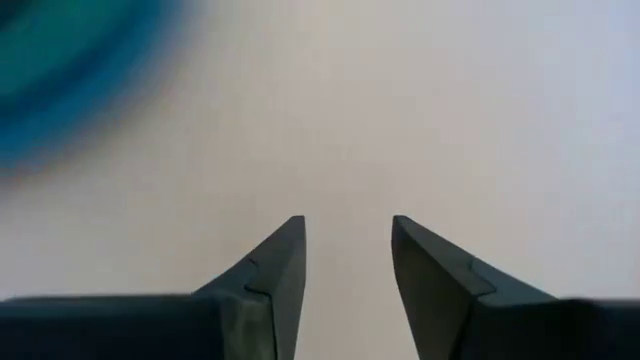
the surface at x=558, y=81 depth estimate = 0.225 m
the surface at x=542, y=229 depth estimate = 0.207 m
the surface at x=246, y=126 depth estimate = 0.175 m
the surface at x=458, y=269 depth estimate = 0.068 m
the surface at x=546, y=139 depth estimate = 0.217 m
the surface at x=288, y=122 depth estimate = 0.181 m
